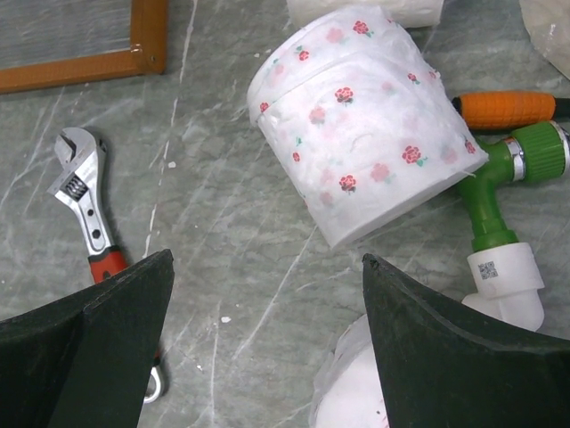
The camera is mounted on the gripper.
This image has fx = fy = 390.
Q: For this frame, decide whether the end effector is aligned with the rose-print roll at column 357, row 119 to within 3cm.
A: No.
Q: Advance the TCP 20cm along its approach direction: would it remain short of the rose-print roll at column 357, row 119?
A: No.
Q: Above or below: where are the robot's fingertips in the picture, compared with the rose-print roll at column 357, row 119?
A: The robot's fingertips appear below the rose-print roll at column 357, row 119 in the picture.
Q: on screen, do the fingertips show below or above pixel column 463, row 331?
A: The fingertips appear above pixel column 463, row 331 in the image.
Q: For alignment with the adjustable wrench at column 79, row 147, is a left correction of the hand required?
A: Yes.
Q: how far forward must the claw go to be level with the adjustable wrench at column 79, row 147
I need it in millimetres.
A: Something like 190mm.
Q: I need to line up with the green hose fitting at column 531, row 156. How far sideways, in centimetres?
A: Should be 16.8cm to the right.
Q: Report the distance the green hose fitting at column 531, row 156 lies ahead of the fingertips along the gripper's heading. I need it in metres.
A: 0.106m or so.
